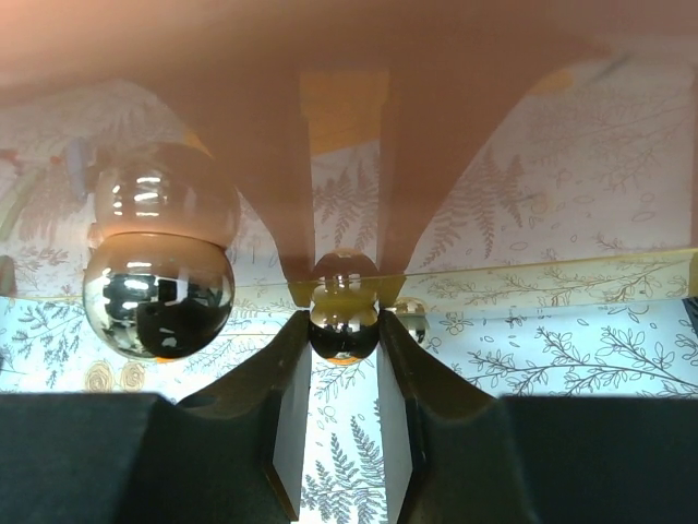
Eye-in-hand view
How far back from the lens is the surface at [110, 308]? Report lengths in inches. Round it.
3 in.
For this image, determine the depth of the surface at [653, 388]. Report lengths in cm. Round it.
21 cm.
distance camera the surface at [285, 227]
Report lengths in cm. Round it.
9 cm.
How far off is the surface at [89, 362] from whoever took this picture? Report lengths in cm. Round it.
37 cm.
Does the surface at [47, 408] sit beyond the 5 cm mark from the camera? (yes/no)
No.
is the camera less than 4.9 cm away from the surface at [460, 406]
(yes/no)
No.
